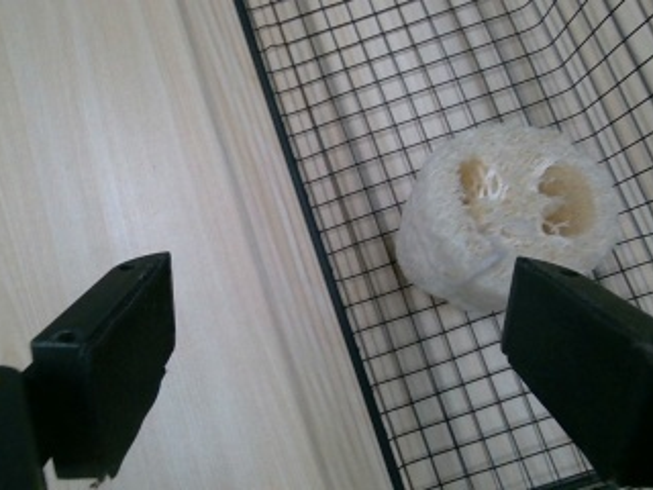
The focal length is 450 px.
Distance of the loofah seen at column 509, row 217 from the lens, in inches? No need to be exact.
About 6 inches
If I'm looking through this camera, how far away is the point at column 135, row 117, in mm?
About 236 millimetres
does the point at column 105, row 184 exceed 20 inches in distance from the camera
No
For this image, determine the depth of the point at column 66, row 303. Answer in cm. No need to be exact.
About 22 centimetres
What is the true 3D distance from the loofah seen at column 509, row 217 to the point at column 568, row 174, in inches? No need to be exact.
About 1 inch
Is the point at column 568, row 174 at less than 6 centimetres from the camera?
No
